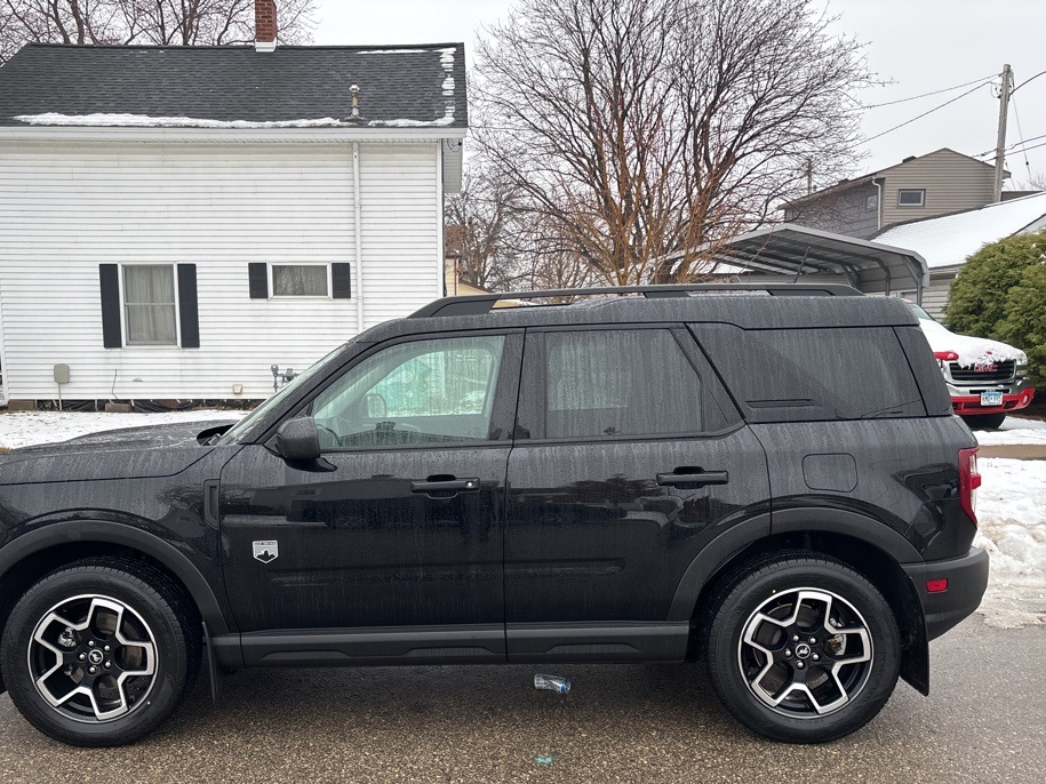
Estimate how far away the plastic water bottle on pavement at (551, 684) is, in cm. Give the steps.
Opposite edges: (533, 680), (570, 687)
True span ≈ 16.2 cm
Span in pixels = sqrt((570 - 533)^2 + (687 - 680)^2) = 38 px
Focal length ≈ 840 px
Distance from the camera = focal length * true span / span in pixels = 840 * 16.2 / 38 = 358.1 cm
